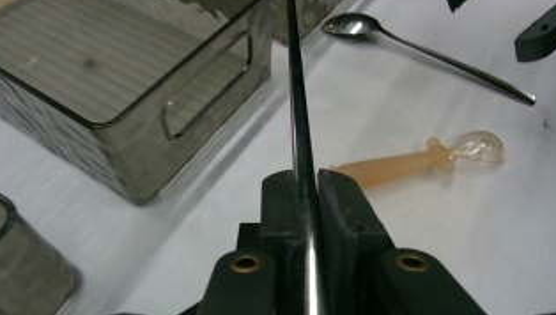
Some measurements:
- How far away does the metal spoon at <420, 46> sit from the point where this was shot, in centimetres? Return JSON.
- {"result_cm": 32.6}
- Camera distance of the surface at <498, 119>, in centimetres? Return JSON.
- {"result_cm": 28.8}
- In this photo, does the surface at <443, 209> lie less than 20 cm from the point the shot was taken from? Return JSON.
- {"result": false}
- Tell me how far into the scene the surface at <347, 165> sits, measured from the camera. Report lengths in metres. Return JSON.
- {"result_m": 0.244}
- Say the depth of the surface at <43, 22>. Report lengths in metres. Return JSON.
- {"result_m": 0.342}
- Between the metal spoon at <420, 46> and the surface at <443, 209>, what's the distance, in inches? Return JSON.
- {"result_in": 6.0}
